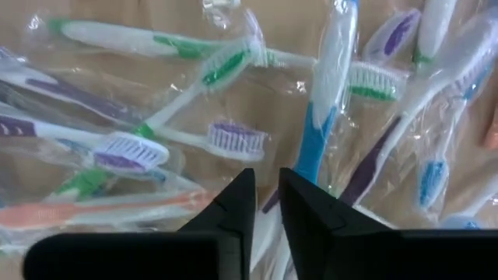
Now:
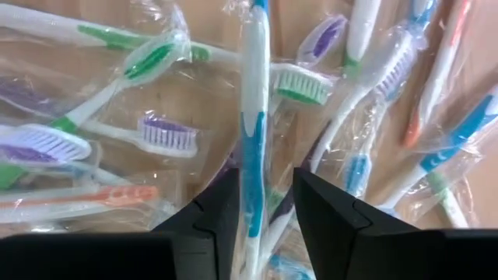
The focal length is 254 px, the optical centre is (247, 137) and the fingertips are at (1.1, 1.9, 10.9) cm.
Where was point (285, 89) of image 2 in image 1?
[356, 85]
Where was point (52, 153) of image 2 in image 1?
[139, 160]
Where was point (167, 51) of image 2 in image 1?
[243, 57]
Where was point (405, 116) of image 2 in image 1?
[486, 115]
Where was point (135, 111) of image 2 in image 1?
[207, 117]
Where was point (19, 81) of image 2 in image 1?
[102, 91]
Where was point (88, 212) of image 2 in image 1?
[169, 216]
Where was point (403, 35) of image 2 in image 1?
[493, 23]
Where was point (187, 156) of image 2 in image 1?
[255, 160]
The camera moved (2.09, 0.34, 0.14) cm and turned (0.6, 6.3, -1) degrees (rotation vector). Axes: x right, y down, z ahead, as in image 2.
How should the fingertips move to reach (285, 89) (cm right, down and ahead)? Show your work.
In image 1: (356, 85)
Lens distortion: small
Without the rotation = (356, 85) rotated by (-0.6, -6.3, 1) degrees = (325, 91)
Parallax in x = 325 - 285 = 40 px
Pixels from centre = 325 - 247 = 78 px
Depth = (focal length * move right - pixels from centre * move ahead) / parallax = (254 * 2.09 - 78 * 0.14) / 40 = (530.86 - 10.92) / 40 = 519.94 / 40 = 13.0 cm
Right of the camera = (x - centre x) * depth / focal length = (285 - 247) * 13.0 / 254 = 1.9 cm
Down from the camera = (y - centre y) * depth / focal length = (89 - 137) * 13.0 / 254 = -2.5 cm
Offset = (right, down, depth) - fingertips = (1.9, -2.5, 13.0) - (1.1, 1.9, 10.9) = (0.8, -4.4, 2.1) cm
Between the fingers? no
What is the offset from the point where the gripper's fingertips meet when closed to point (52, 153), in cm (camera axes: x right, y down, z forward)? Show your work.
In image 1: (139, 160)
Lens distortion: small
Without the rotation = (139, 160) rotated by (-0.6, -6.3, 1) degrees = (104, 162)
Parallax in x = 104 - 52 = 52 px
Pixels from centre = 104 - 247 = -143 px
Depth = (focal length * move right - pixels from centre * move ahead) / parallax = (254 * 2.09 - (-143) * 0.14) / 52 = (530.86 - (-20.02)) / 52 = 550.88 / 52 = 10.6 cm
Right of the camera ~ -8.3 cm
Down from the camera ~ 0.7 cm
Offset = (right, down, depth) - fingertips = (-8.3, 0.7, 10.6) - (1.1, 1.9, 10.9) = (-9.4, -1.2, -0.3) cm
Between the fingers? no
